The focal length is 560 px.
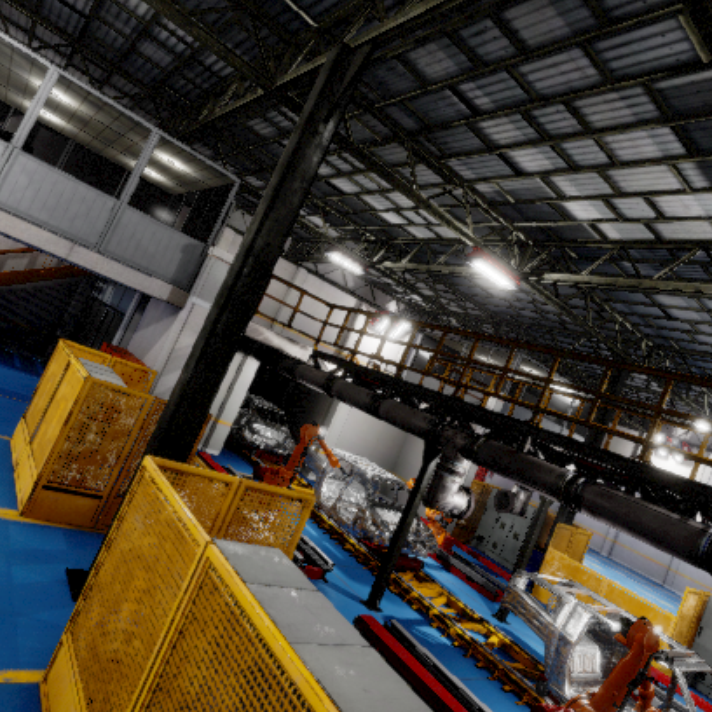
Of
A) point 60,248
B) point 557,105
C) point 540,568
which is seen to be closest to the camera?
point 557,105

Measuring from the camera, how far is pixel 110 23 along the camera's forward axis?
1380cm

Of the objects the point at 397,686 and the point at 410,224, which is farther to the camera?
the point at 410,224

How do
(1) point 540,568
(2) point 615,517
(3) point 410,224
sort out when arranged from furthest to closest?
(3) point 410,224 → (1) point 540,568 → (2) point 615,517

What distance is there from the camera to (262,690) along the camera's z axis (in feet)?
10.5

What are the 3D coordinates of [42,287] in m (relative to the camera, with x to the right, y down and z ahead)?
(-11.56, -2.61, 23.04)

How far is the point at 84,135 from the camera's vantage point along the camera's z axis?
53.5ft

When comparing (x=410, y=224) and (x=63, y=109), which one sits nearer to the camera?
(x=63, y=109)

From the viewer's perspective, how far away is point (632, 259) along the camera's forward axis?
39.1 feet

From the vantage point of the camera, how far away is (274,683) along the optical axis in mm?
2966

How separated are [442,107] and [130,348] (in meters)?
10.8

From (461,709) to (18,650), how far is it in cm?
473

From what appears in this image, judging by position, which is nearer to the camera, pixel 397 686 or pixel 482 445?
pixel 397 686

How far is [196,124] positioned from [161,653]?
13.5 metres

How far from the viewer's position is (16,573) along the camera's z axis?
24.4 ft

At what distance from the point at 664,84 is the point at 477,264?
686 cm

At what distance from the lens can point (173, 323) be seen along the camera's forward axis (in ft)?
46.4

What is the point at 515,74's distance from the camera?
855 cm

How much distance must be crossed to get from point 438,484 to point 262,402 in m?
12.8

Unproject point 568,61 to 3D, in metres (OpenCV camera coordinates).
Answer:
(3.12, -4.29, 7.79)

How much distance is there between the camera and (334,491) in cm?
1560

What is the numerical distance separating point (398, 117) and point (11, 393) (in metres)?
12.5

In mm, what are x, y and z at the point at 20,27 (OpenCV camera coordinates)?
(-8892, -8912, 16629)
